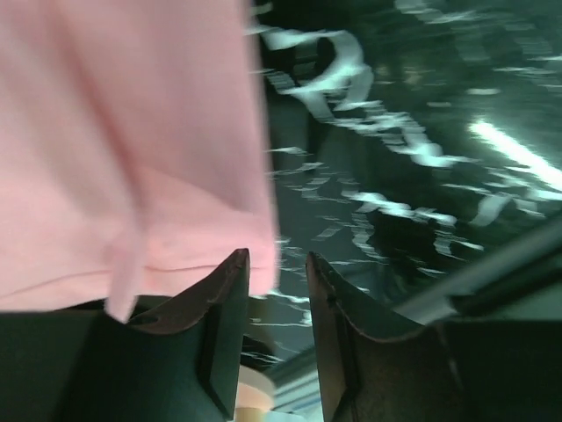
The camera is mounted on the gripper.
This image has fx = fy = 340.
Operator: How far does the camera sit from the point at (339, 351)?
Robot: About 6.2 centimetres
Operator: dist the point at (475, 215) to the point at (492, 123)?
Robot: About 5.6 centimetres
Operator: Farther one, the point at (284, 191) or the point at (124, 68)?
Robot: The point at (284, 191)
